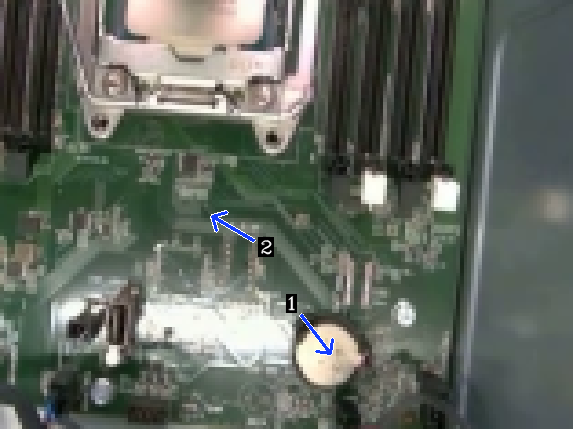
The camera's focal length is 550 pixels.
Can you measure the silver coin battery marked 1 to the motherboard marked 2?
2.2 inches
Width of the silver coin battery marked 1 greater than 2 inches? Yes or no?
no
